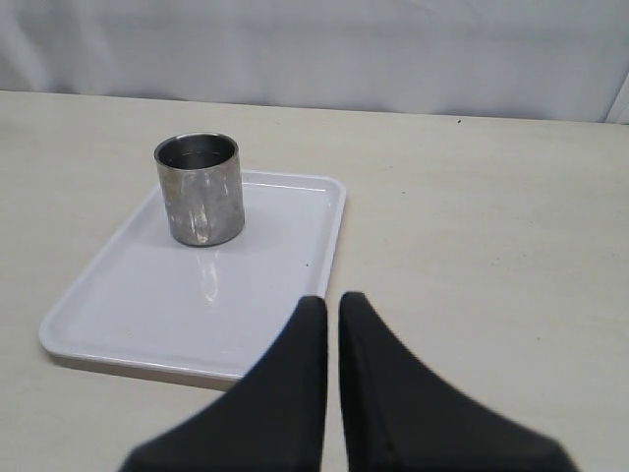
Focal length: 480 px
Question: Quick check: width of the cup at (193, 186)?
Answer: Roughly 6.7 cm

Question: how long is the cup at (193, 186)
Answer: Roughly 10.5 cm

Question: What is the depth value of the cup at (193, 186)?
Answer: Roughly 39.7 cm

